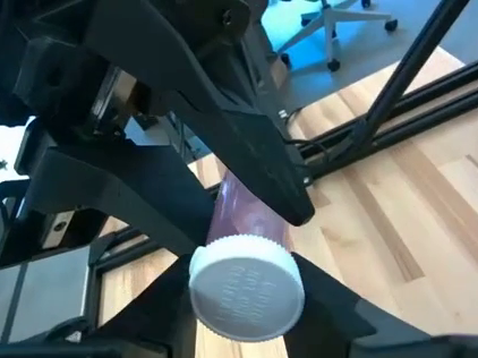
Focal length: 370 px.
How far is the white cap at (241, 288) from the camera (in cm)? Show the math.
Actual span ≈ 2.4 cm
Edge pixels: (189, 288), (302, 288)
Apparent span = 302 - 189 = 113 px
Distance = focal length × actual span / apparent span = 370 × 2.4 / 113 = 7.9 cm
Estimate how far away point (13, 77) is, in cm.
12.0
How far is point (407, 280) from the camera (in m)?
0.438
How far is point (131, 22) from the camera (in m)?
0.097
